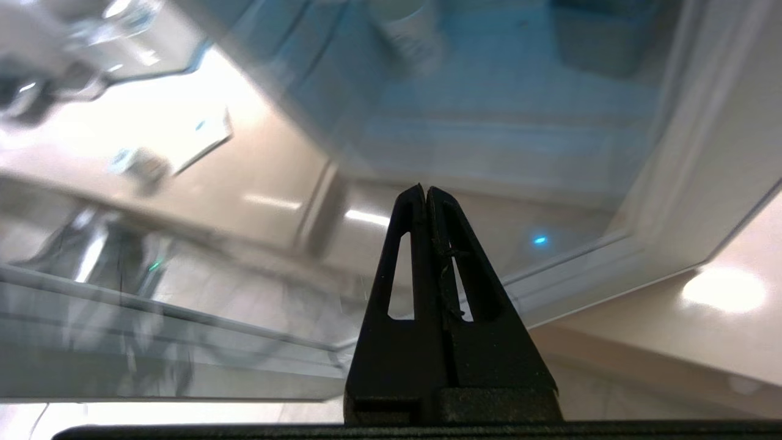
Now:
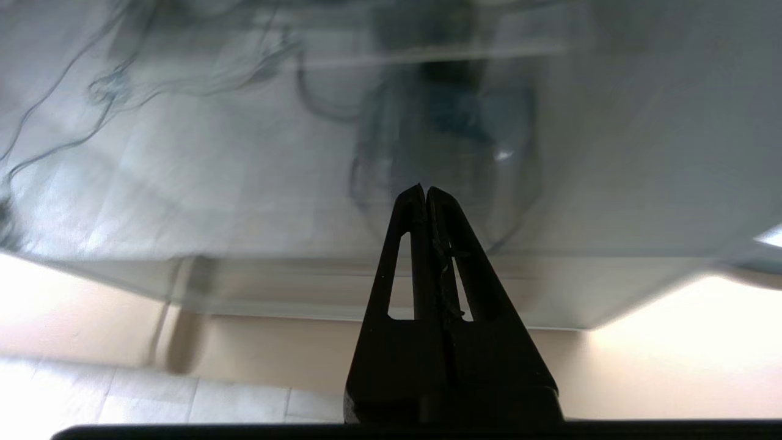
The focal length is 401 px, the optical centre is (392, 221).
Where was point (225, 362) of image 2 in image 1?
[357, 243]
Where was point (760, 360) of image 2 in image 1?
out of view
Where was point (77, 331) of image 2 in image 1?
[258, 207]
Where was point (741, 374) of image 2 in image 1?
out of view
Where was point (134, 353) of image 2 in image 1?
[294, 228]
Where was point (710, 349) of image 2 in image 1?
out of view
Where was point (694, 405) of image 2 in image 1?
out of view
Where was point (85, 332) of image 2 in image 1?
[263, 209]
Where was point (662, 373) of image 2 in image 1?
out of view
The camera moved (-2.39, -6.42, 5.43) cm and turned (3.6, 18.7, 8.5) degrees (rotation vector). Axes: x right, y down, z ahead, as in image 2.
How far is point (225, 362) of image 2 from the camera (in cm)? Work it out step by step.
In image 1: (357, 243)
Lens distortion: small
With the camera's turn undone = (357, 243) rotated by (-3.6, -18.7, -8.5) degrees = (222, 287)
Parallax in y = 287 − 362 = -75 px
Pixels from centre = 287 − 221 = 66 px
Depth = (focal length × move down − pixels from centre × move ahead) ÷ parallax = (401 × (-6.42) − 66 × 5.43) ÷ (-75) = (-2574.42 − 358.38) ÷ (-75) = -2932.8 ÷ (-75) = 39.1 cm
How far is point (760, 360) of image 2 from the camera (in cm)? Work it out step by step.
In image 1: out of view, so can't triangulate
Depth ≈ 31.5 cm
